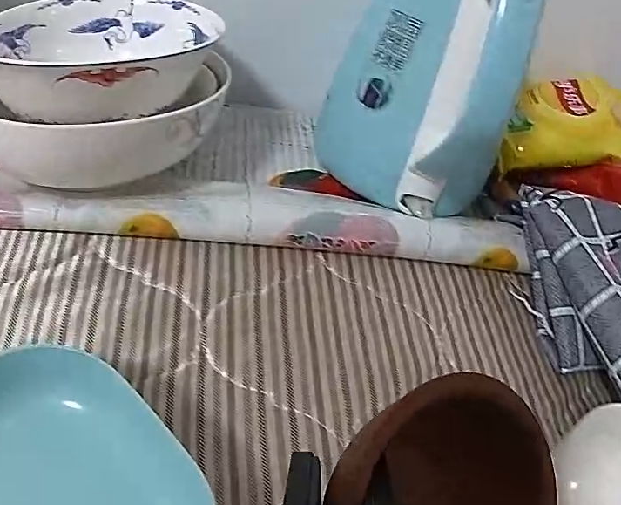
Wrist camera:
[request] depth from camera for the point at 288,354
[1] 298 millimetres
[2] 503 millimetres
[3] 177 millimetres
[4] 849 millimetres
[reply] [1] 298 millimetres
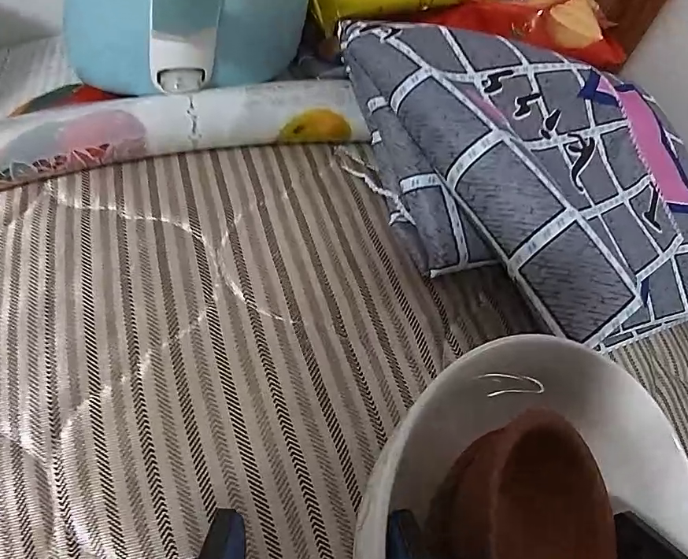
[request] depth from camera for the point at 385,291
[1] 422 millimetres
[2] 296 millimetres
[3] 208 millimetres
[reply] [3] 208 millimetres
